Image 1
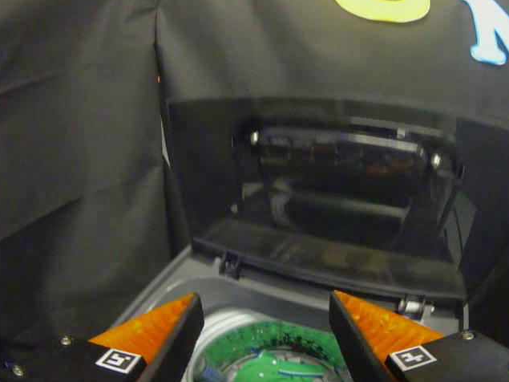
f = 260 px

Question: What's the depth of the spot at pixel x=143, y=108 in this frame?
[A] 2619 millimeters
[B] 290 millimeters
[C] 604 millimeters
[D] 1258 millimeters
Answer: C

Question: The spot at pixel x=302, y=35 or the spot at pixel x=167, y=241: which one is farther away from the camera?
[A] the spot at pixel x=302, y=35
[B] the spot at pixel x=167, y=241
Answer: B

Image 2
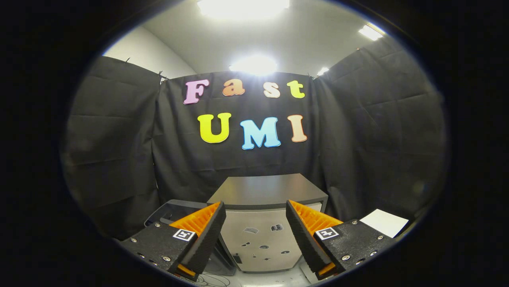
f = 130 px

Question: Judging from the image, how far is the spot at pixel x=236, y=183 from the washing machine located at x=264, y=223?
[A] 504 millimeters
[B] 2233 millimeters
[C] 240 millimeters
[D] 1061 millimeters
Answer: C

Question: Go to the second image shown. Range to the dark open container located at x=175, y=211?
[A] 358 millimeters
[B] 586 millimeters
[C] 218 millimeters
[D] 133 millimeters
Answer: B

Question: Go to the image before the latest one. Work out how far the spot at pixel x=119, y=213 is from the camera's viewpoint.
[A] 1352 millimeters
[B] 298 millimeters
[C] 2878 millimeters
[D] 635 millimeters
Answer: D

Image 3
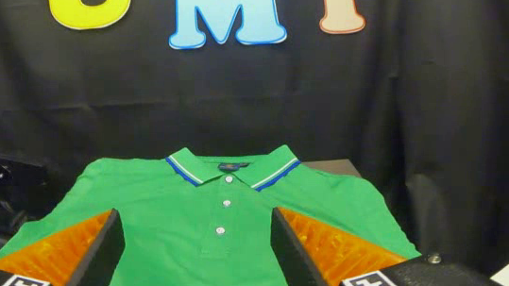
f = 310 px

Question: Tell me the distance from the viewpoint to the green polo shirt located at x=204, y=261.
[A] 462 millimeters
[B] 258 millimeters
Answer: B

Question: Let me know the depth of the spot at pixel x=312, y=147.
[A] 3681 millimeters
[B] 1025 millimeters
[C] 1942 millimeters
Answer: B

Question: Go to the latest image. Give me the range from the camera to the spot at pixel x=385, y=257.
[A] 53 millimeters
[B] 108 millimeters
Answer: B

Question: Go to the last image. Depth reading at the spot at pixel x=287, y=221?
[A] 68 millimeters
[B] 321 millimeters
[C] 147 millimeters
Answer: C

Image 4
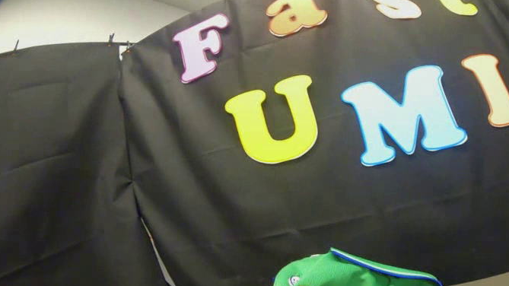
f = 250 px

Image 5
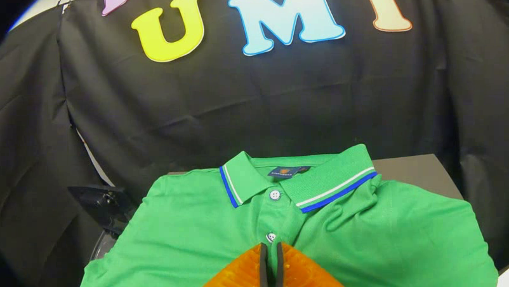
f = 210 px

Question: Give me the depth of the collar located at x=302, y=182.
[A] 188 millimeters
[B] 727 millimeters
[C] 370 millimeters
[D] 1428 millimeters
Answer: A

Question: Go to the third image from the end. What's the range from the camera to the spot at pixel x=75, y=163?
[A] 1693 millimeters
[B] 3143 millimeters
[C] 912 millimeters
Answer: C

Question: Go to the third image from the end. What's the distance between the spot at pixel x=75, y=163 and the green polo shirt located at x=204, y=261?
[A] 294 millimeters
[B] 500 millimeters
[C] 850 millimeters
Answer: C

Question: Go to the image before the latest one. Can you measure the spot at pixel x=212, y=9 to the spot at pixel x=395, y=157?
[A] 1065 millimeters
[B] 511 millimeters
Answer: A

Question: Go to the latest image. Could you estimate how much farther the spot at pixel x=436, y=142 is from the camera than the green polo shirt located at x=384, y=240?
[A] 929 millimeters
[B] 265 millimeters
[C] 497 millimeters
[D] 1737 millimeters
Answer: C

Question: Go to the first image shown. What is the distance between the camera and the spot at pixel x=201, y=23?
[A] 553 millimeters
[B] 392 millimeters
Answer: A

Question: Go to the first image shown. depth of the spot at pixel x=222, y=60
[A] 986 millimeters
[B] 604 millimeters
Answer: B

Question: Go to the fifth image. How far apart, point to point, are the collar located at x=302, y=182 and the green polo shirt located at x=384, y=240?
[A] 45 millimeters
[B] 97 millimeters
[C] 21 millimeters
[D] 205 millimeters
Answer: B

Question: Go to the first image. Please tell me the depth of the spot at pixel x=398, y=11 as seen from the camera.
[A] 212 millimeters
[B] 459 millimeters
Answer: B

